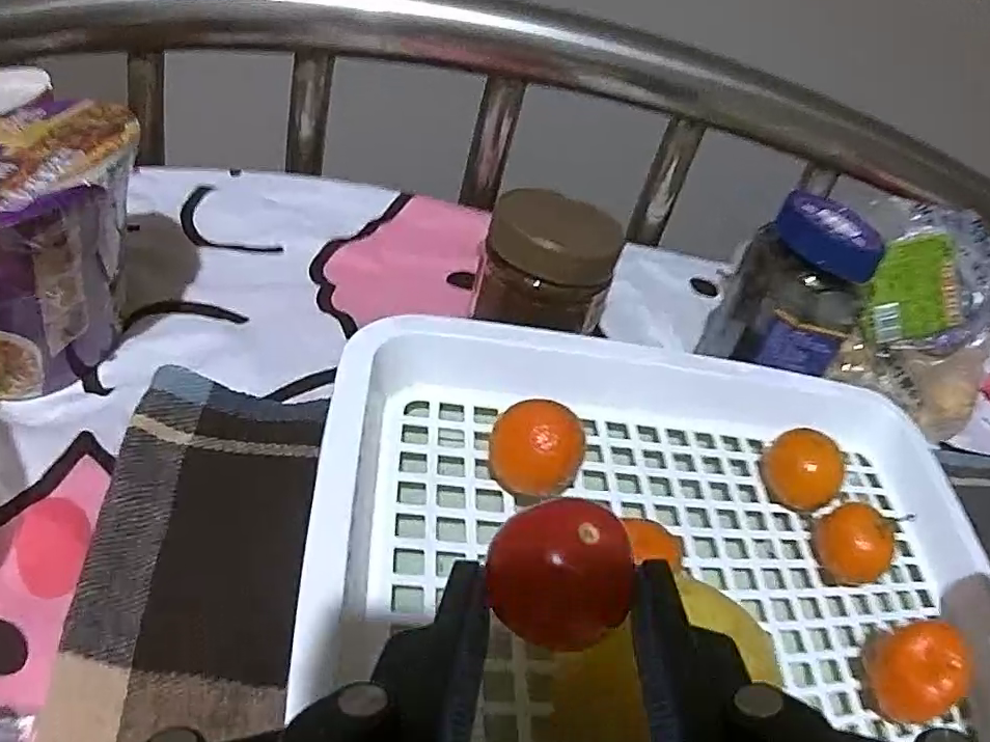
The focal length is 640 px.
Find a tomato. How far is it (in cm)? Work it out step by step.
Position in the image: (557, 569)
Edges: (560, 498), (560, 651)
Span in pixels = 651 − 498 = 153 px
True span ≈ 2.9 cm
Distance from the camera = focal length × true span / span in pixels = 640 × 2.9 / 153 = 12.1 cm
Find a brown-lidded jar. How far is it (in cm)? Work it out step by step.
Position in the image: (552, 250)
Edges: (484, 248), (611, 274)
Span in pixels = √((611 − 484)² + (274 − 248)²) = 130 px
True span ≈ 6.6 cm
Distance from the camera = focal length × true span / span in pixels = 640 × 6.6 / 130 = 32.5 cm
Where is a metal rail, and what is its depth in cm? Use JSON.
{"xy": [321, 21], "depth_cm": 35.2}
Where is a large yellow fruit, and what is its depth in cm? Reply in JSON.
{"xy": [598, 709], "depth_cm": 15.0}
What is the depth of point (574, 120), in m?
1.414
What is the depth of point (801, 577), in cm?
26.9
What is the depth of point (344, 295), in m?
0.341
